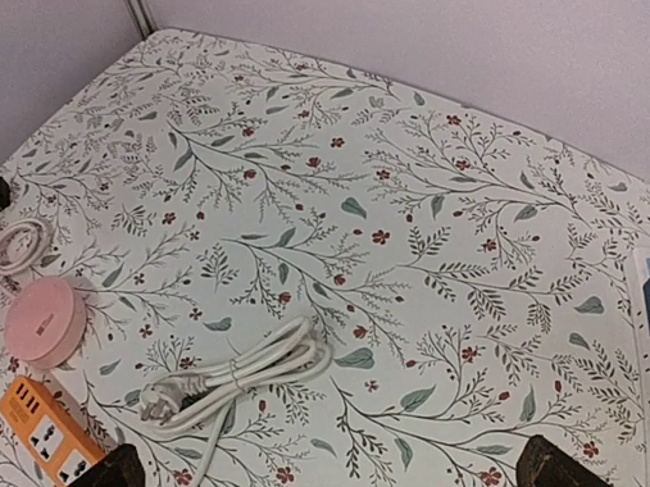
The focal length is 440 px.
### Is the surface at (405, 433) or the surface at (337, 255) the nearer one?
The surface at (405, 433).

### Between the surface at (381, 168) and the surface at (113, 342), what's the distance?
33.7 cm.

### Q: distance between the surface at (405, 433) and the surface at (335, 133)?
34.5 cm.

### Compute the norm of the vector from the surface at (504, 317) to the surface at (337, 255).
16.7 cm.

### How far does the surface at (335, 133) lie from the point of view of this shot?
51.3 cm.

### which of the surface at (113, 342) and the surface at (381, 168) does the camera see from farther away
The surface at (381, 168).

